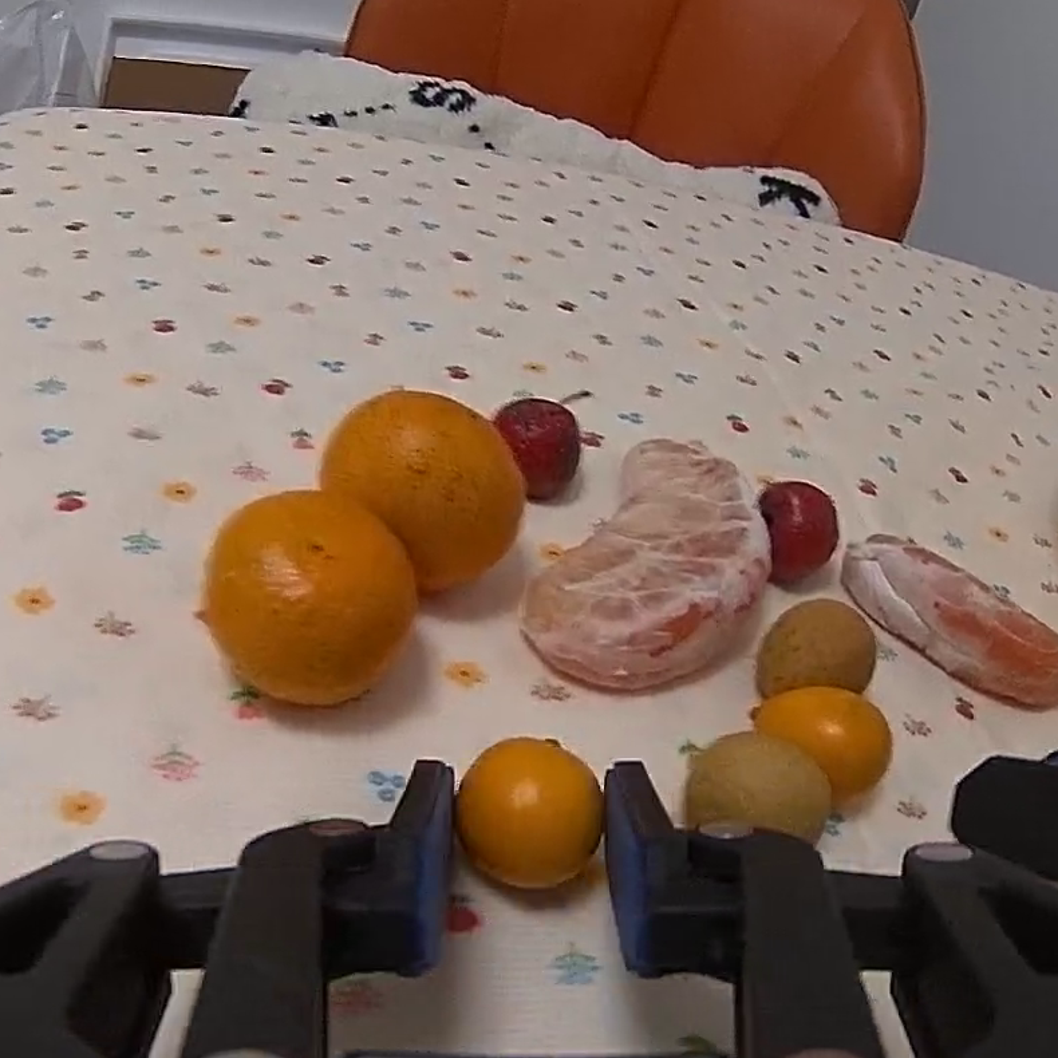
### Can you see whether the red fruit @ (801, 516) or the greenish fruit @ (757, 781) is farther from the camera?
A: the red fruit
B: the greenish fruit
A

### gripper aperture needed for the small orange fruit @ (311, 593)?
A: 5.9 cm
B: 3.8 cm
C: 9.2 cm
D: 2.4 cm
B

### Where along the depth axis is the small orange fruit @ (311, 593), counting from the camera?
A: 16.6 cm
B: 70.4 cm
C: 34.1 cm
A

